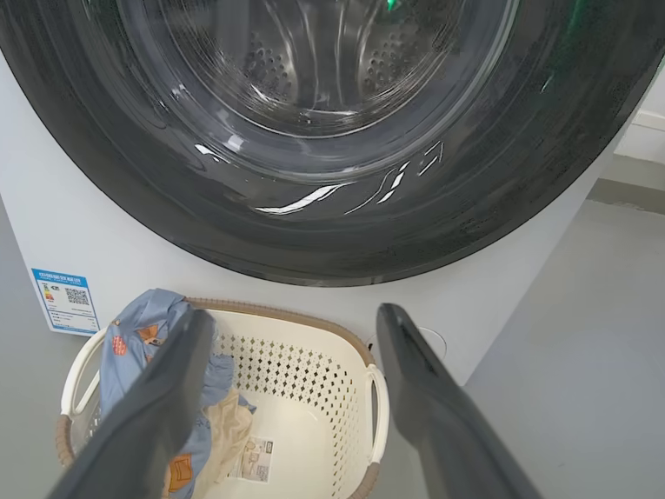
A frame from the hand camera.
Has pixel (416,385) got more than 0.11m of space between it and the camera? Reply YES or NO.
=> NO
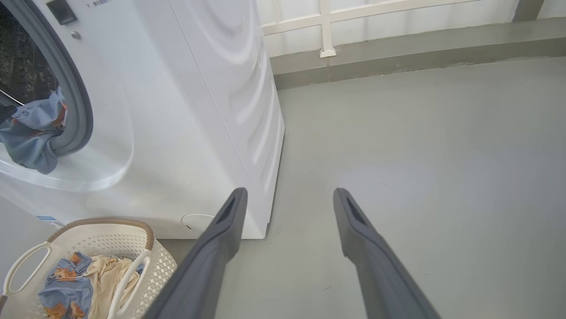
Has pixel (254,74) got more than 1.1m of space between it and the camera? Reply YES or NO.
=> NO
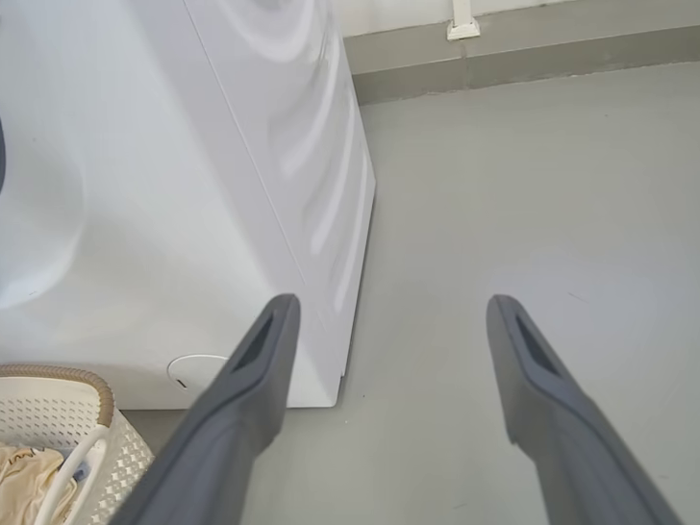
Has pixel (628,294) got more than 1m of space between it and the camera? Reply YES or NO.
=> NO
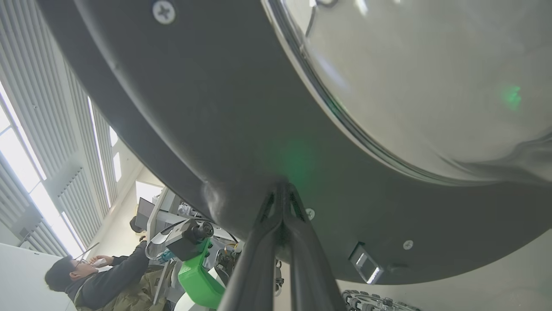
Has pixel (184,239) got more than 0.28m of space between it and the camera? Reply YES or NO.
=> NO
